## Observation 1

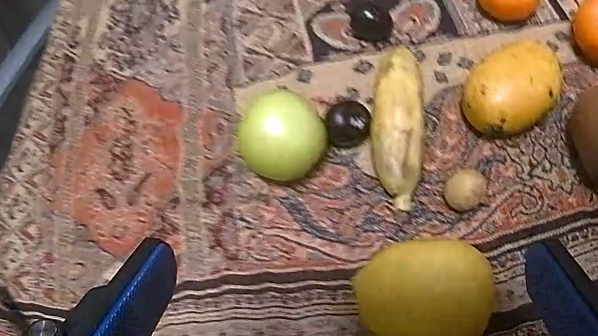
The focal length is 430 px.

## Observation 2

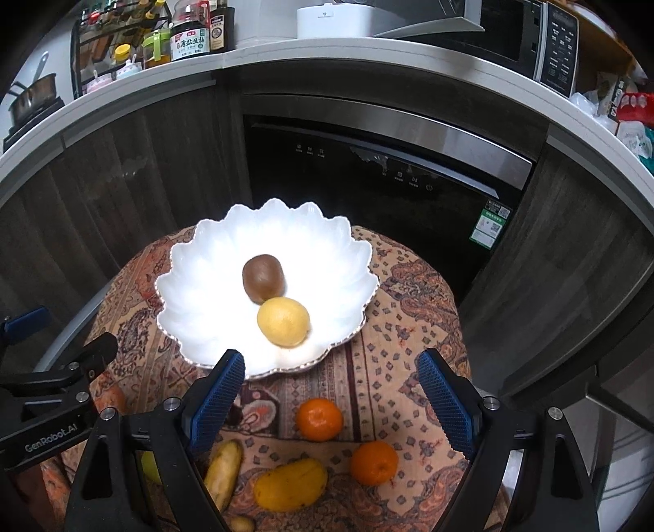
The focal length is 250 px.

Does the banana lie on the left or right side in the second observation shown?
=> Left.
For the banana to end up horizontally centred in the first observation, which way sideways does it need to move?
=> Left.
